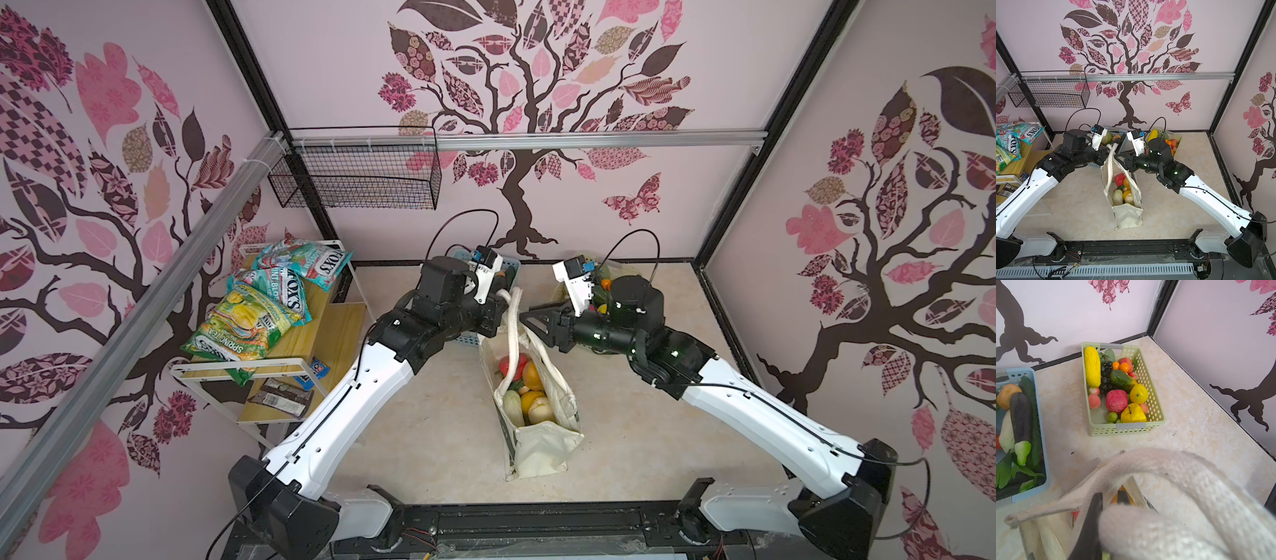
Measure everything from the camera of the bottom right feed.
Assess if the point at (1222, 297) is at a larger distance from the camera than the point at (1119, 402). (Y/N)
Y

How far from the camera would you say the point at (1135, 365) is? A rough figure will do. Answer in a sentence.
The camera is 57 centimetres from the point at (1135, 365).

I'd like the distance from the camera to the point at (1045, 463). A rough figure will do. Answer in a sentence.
The depth is 28 centimetres.

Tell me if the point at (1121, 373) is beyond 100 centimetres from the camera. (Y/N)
N

